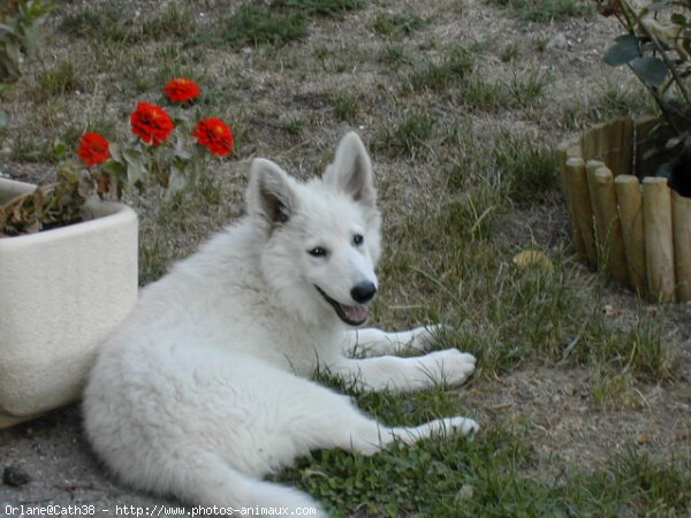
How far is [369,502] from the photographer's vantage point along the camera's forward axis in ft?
12.0

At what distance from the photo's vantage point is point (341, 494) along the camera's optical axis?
146 inches

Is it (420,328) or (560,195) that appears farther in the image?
(560,195)

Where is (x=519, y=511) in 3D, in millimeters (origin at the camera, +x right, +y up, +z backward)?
(547, -792, -3469)

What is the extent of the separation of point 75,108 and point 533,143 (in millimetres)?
2806

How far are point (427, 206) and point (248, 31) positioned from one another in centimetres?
246

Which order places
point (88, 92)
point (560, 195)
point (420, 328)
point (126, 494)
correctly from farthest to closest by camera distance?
1. point (88, 92)
2. point (560, 195)
3. point (420, 328)
4. point (126, 494)

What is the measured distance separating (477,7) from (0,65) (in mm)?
4437

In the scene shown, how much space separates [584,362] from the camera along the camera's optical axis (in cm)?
453

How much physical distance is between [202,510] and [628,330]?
2031mm

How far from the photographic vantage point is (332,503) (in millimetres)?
3680

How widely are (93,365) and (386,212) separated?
226 cm

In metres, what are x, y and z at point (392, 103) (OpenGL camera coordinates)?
(0.29, 0.95, -6.77)

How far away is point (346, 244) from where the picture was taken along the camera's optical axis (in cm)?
430

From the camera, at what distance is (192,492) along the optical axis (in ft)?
11.6

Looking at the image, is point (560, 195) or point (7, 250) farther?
point (560, 195)

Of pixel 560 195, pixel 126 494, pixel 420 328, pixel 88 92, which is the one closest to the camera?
pixel 126 494

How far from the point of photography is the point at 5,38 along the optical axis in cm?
402

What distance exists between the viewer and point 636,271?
5.01 metres

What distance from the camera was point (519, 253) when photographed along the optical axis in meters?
5.31

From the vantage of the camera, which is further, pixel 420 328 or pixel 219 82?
pixel 219 82

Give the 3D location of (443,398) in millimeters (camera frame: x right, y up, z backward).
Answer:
(375, -533, -4219)

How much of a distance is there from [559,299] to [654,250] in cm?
50
